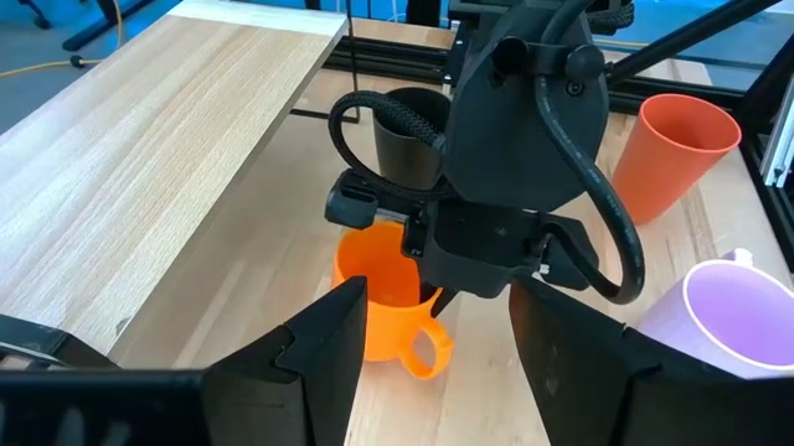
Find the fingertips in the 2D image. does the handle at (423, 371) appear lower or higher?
Lower.
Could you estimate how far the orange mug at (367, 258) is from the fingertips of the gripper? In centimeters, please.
22.9 cm.
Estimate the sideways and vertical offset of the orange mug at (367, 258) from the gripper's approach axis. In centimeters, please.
Left 3.8 cm, down 8.3 cm.
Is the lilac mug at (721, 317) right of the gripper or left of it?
Right.
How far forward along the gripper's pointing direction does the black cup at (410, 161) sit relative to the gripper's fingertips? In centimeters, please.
27.0 cm.
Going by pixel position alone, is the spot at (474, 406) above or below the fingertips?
Below.
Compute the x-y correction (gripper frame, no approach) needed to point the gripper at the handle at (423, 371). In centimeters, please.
Right 0.9 cm, down 17.3 cm.
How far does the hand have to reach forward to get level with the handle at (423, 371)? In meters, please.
0.178 m.
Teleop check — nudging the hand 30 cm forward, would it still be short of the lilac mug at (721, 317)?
Nope.
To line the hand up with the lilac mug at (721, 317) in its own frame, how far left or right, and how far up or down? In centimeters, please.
Right 26.4 cm, down 13.4 cm.
